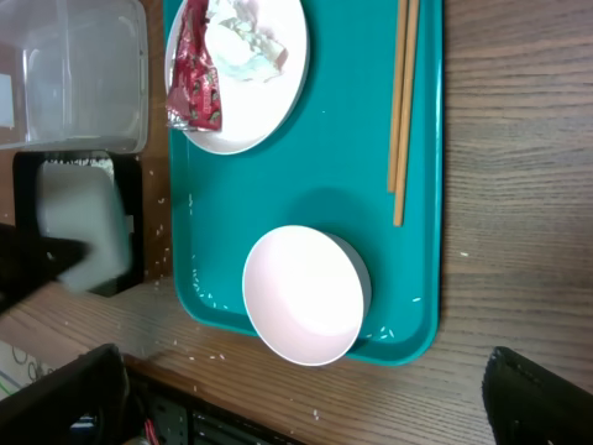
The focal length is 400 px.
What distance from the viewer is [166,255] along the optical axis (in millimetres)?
506

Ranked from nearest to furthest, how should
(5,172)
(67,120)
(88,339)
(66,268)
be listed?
(66,268) → (67,120) → (88,339) → (5,172)

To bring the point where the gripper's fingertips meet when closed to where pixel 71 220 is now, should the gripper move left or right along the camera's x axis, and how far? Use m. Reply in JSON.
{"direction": "left", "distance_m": 0.177}

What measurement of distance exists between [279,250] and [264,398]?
183 mm

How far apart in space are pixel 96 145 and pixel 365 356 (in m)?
0.39

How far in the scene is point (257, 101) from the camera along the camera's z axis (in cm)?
39.9

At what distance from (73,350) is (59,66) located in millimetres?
448

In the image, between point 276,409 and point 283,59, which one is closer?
point 283,59

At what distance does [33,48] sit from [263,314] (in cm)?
58.9

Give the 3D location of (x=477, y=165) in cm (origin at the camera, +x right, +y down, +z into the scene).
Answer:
(13.7, -4.3, 29.9)

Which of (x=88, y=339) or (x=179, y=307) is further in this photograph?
(x=88, y=339)

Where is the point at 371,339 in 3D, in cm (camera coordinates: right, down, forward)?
(6.7, 10.4, 35.6)

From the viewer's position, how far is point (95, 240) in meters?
0.33

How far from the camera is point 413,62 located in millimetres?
314

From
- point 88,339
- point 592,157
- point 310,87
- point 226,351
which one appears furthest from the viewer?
point 88,339

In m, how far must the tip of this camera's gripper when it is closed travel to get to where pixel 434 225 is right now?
0.24

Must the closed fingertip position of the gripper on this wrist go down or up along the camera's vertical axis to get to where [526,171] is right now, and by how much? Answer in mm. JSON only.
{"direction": "up", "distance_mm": 71}

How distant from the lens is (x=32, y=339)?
73.9 cm

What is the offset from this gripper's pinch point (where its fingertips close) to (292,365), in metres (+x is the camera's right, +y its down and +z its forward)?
(-0.006, 0.112, 0.317)

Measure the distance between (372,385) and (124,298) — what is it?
14.66 inches

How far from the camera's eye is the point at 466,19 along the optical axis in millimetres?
295

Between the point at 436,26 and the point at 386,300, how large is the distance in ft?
0.72

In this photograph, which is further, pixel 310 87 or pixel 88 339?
pixel 88 339

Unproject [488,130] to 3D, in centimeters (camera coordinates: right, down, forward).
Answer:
(14.2, -6.8, 29.3)

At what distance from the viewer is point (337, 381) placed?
383mm

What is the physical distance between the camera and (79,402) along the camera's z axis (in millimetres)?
77

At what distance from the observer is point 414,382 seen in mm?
340
